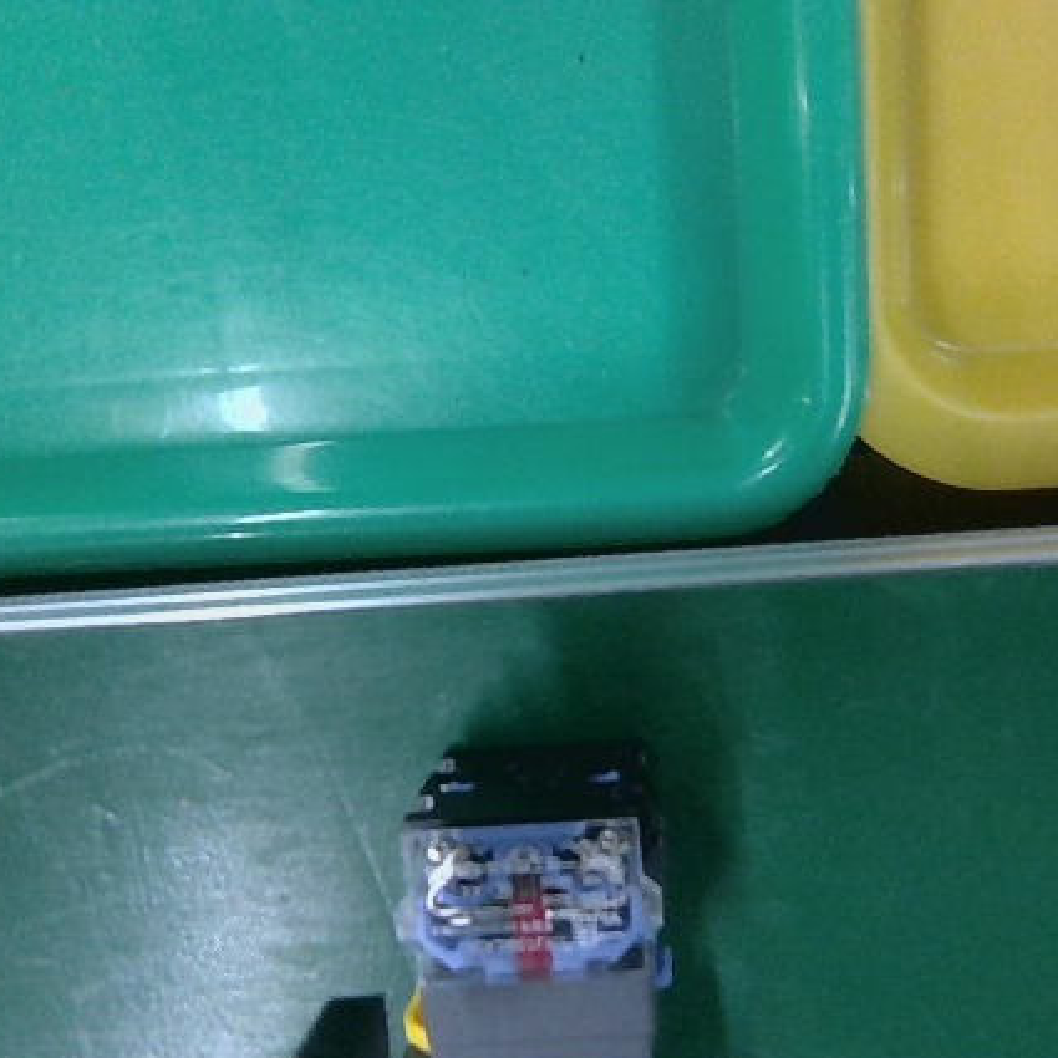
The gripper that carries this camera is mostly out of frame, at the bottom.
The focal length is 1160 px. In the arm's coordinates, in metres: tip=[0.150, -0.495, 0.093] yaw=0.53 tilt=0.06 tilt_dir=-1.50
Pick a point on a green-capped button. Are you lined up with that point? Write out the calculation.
Green-capped button: pixel (536, 927)
Going straight down, the gripper lands at: (719, 857)
Gap right in the picture ≈ -0.031 m
Gap up in the picture ≈ -0.001 m
Picture right, in the arm's axes = (cos(yaw), sin(yaw)) = (cos(0.53), sin(0.53)) = (0.863, 0.506)
Picture up, in the arm's axes = (-sin(yaw), cos(yaw)) = (-0.506, 0.863)
Move = gap right × picture right + gap up × picture up = -0.031 × (0.863, 0.506) + (-0.001) × (-0.506, 0.863) = (-0.026, -0.017) m
New position = tip + move = (0.150, -0.495) + (-0.026, -0.017) = (0.124, -0.512) m
Distance to move = √((-0.026)² + (-0.017)²) = 0.031 m
Lined up (within 0.02 m)? 0.031 ≥ 0.02, so no
